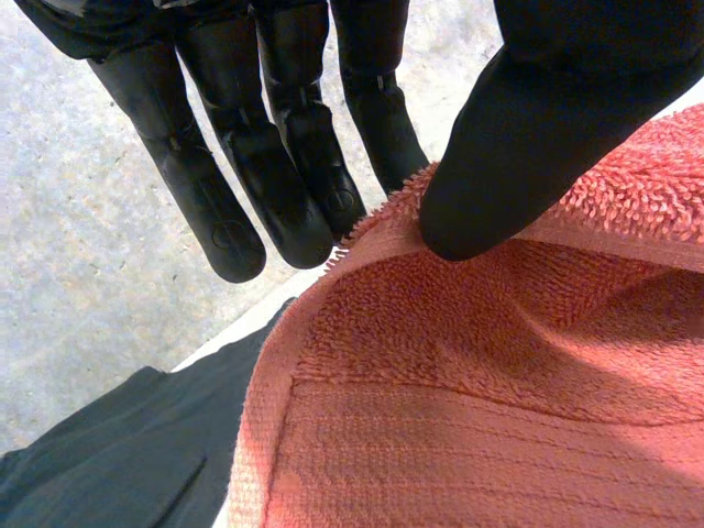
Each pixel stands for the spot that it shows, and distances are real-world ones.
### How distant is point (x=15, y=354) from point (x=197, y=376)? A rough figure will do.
Just about 10 in.

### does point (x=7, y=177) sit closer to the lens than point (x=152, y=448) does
No

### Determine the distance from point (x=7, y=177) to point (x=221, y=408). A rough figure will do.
They're about 16 in apart.

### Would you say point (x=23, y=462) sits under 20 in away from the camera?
Yes

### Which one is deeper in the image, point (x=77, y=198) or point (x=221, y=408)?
The farther one is point (x=77, y=198).

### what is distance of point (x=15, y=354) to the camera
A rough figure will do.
Its depth is about 21 in.

